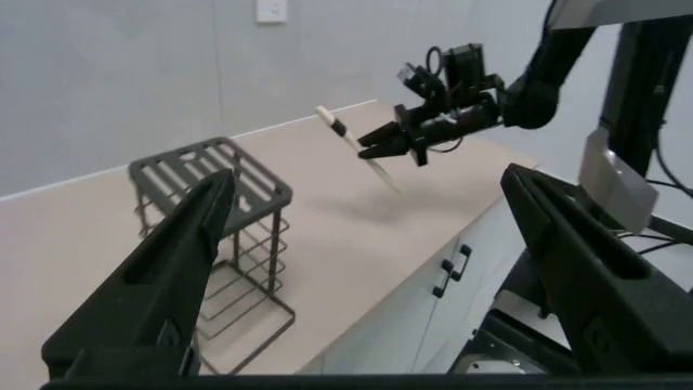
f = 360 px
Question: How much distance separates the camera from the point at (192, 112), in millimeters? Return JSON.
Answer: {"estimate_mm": 812}

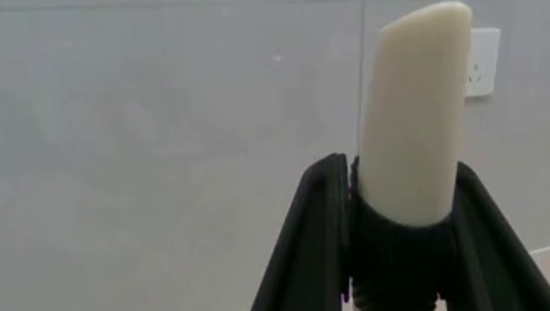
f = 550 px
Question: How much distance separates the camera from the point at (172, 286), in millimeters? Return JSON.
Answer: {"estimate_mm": 625}

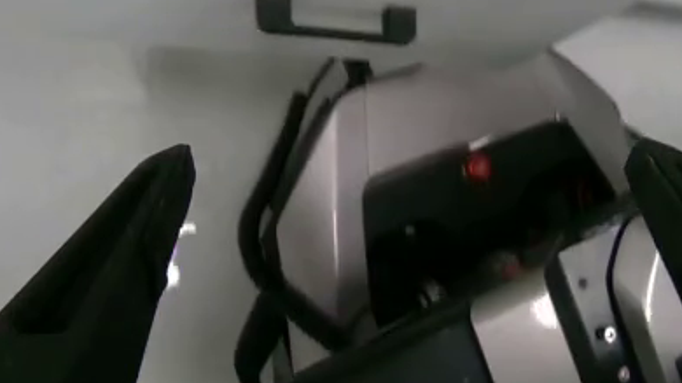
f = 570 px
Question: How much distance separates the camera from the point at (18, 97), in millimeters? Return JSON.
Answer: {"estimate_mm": 696}

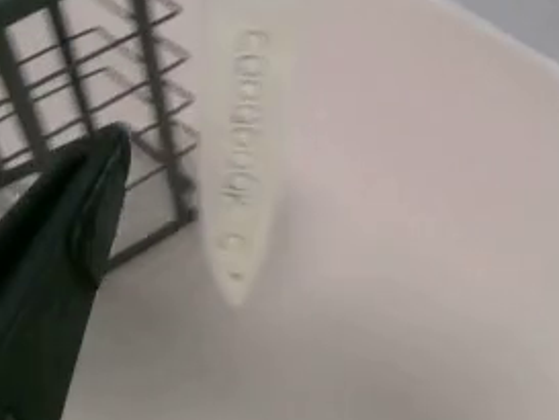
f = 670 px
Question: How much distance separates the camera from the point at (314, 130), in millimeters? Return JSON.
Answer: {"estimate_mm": 543}

